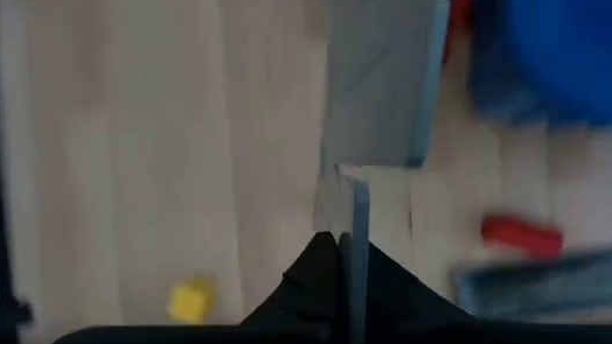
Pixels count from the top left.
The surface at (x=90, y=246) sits 36.9 cm from the camera.
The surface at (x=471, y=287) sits 33.6 cm from the camera.
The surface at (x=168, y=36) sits 37.4 cm from the camera.
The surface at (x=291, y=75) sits 36.4 cm from the camera.
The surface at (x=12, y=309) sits 37.0 cm from the camera.
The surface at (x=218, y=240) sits 36.0 cm from the camera.
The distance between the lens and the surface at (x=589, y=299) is 33.0 cm.
